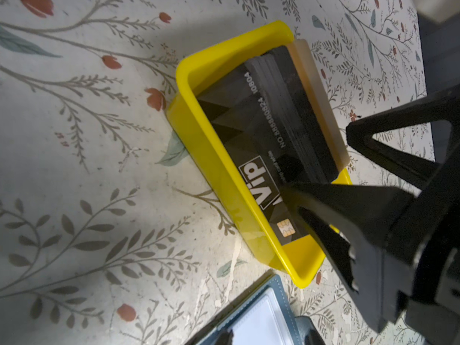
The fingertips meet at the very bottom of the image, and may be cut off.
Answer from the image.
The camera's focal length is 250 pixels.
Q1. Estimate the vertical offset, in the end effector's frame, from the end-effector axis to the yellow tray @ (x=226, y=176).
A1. up: 3.9 centimeters

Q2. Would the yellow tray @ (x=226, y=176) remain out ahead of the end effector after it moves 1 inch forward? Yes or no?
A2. yes

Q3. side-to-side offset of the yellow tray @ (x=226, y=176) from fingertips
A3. left: 2.1 centimeters

